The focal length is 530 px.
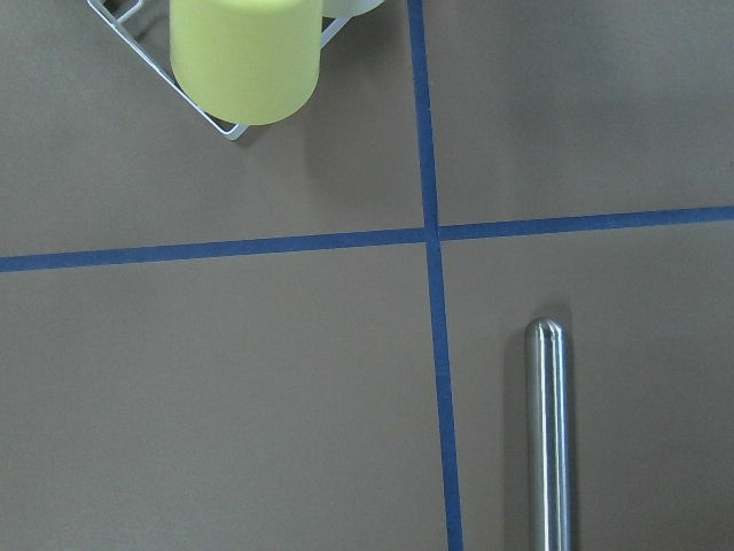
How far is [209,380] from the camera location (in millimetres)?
353

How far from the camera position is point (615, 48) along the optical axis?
1.171 ft

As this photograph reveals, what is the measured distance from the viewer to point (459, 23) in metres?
0.357

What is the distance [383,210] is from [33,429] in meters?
0.273

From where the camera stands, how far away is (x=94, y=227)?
0.354m

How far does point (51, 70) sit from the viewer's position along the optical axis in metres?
0.356

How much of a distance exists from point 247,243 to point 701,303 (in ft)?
0.999

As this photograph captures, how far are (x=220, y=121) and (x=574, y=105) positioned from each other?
235 mm

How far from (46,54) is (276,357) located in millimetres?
255

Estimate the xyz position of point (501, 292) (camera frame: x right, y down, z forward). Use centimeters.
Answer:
(8.9, 0.9, 35.4)

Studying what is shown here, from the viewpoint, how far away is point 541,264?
1.162 ft

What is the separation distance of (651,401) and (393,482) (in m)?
0.179

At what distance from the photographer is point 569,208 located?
35.5 cm

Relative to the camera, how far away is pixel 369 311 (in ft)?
1.160

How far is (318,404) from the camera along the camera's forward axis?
352 millimetres

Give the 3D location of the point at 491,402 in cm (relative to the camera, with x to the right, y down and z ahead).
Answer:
(8.2, 8.2, 35.2)

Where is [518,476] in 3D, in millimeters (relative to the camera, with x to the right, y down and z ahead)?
(100, 131, 351)

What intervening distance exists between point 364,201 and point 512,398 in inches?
6.43
